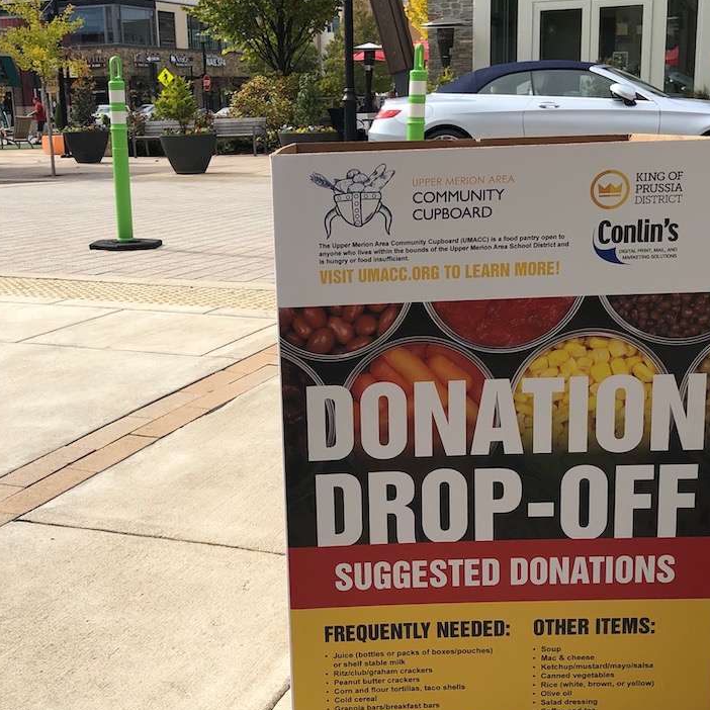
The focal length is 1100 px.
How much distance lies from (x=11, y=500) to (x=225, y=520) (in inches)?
30.9

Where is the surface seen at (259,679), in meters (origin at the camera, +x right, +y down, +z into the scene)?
(-0.23, 0.78, 2.62)

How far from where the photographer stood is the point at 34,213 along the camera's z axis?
14119 mm

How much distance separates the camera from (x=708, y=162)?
70.0 inches

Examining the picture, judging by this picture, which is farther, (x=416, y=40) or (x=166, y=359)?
(x=416, y=40)

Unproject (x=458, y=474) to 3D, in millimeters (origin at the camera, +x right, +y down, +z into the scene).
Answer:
(178, 207, 1895)

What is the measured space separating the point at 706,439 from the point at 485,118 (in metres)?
12.9

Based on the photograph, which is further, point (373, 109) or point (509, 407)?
point (373, 109)

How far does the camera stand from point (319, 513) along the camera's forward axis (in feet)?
6.21

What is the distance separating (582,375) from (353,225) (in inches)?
18.1

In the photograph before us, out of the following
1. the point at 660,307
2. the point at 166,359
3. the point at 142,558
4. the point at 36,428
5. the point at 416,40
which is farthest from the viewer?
the point at 416,40

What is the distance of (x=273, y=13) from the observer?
33.6 meters

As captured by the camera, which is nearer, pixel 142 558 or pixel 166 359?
pixel 142 558

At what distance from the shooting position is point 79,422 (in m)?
4.63

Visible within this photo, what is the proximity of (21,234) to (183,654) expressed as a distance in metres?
9.69

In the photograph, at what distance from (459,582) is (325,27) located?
35.6m

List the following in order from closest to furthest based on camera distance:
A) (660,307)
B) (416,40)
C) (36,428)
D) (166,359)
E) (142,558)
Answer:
(660,307), (142,558), (36,428), (166,359), (416,40)

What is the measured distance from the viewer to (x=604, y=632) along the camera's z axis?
1.95 m

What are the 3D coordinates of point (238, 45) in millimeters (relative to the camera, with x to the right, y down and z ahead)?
(-3670, -9710, 34572)

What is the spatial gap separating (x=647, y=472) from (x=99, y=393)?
3.58m

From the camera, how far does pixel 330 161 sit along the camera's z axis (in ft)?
5.72

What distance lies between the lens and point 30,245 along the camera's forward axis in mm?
10631

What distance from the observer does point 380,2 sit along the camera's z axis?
26.5 m
